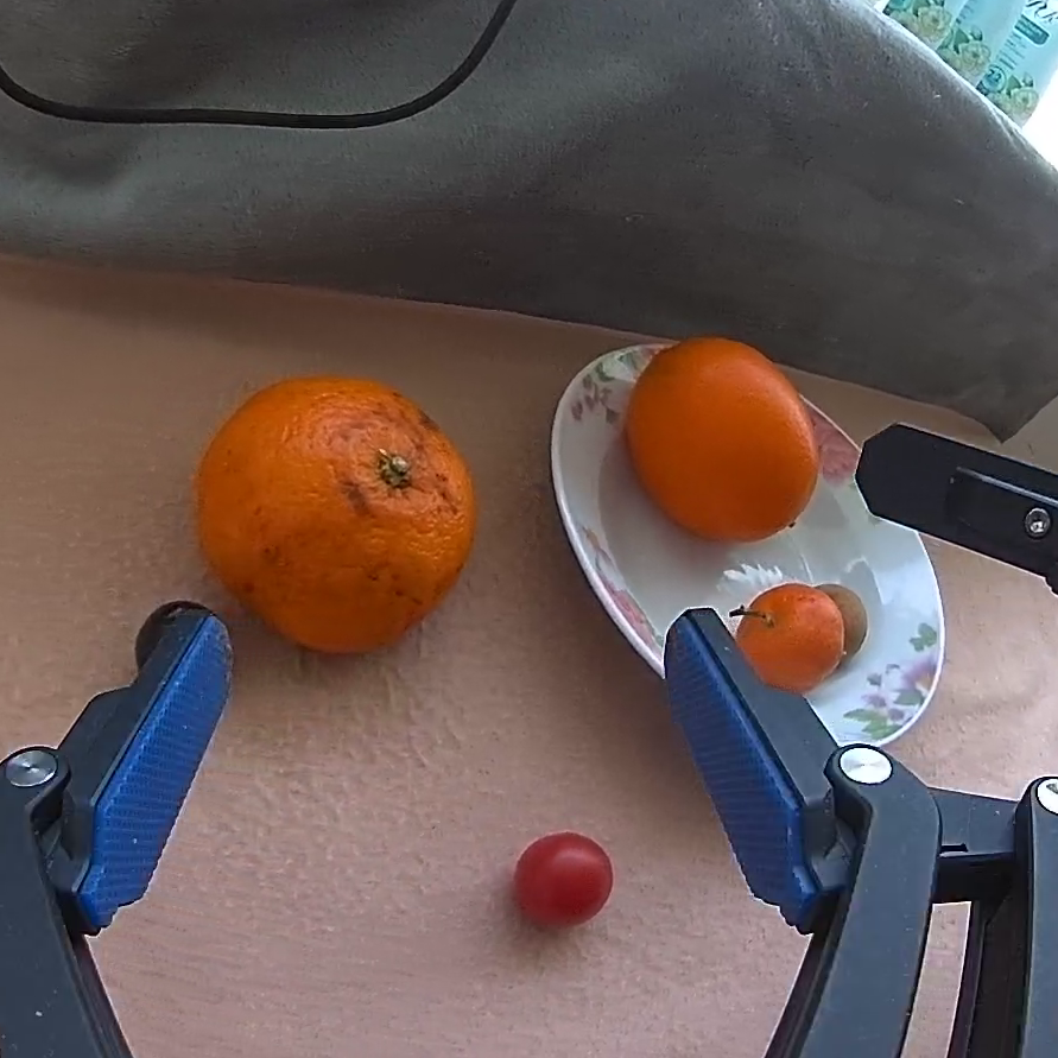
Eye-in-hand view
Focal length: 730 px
Between the grey towel at <696, 139> and the image centre, which has the larger pixel x-coordinate, the object or the centre?
A. the centre
B. the object
B. the object
Which border of the image, right or left, is farther from the tangerine at <333, 492>?
A. right
B. left
A. right
Nudge the red cherry tomato at <564, 873> a little leftward in the picture: are the tangerine at <333, 492> and the red cherry tomato at <564, 873> then further apart or closer together?
A. closer together
B. further apart
A. closer together
If a robot planned a grasp for the tangerine at <333, 492> assuming it was the size of the red cherry tomato at <564, 873>, would it overestimate or underestimate the object's width?
A. underestimate
B. overestimate
A. underestimate
If a sorter got both items wrong, which would it have put in the 'small' bin: the tangerine at <333, 492> or the red cherry tomato at <564, 873>?
A. the tangerine
B. the red cherry tomato
A. the tangerine
If paint floods the photo upward from the bottom, does the red cherry tomato at <564, 873> stay clear of it longer than the tangerine at <333, 492>?
A. no
B. yes
A. no
